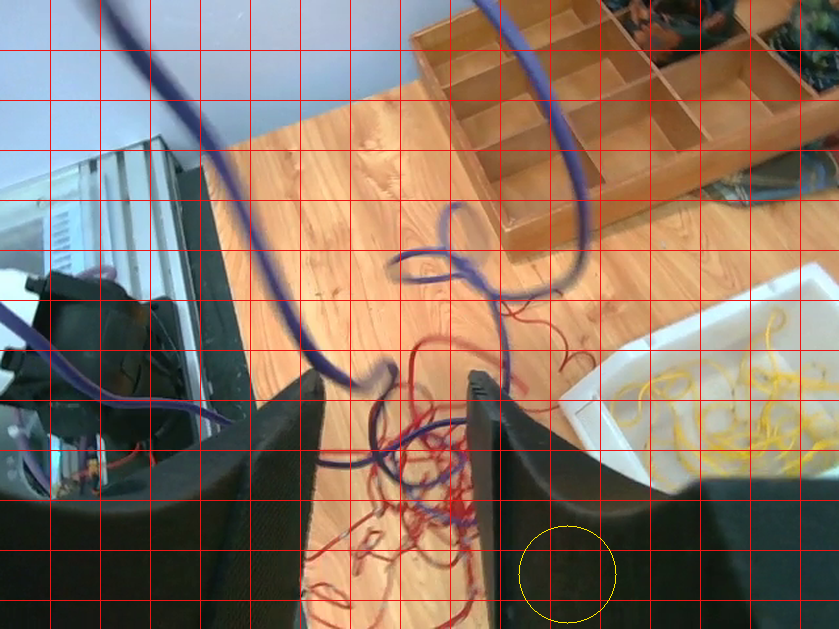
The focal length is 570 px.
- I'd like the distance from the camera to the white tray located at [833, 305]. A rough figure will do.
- About 35 centimeters.
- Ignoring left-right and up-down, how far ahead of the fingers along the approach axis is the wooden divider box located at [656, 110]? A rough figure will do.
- About 37 centimeters.
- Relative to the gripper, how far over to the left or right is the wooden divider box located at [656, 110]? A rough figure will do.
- 21 centimeters to the right.
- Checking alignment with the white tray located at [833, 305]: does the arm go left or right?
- Right.
